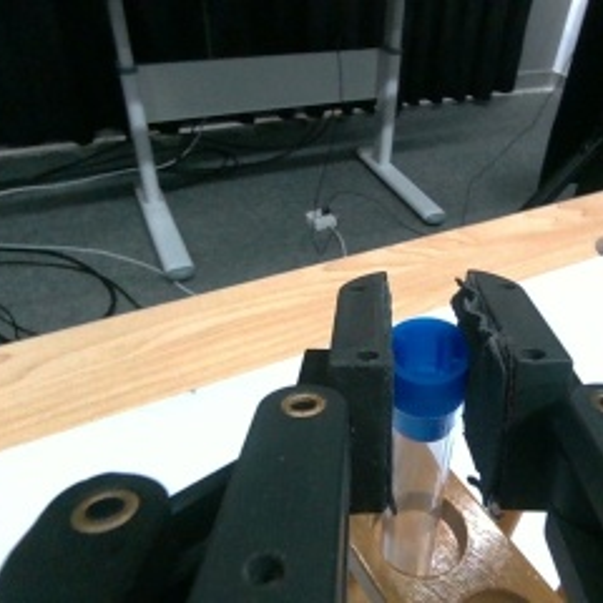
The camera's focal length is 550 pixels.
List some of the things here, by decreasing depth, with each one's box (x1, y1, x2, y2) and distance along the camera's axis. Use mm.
- white power adapter: [304, 209, 337, 231], 1546 mm
- grey metal table frame: [108, 0, 445, 279], 1467 mm

